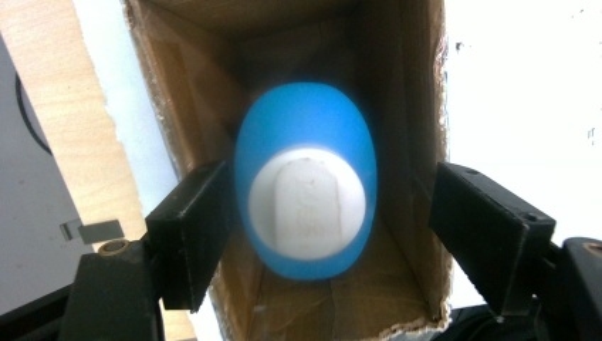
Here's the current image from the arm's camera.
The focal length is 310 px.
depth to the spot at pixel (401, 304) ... 14 cm
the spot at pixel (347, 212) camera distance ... 7 cm
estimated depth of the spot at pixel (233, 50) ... 22 cm
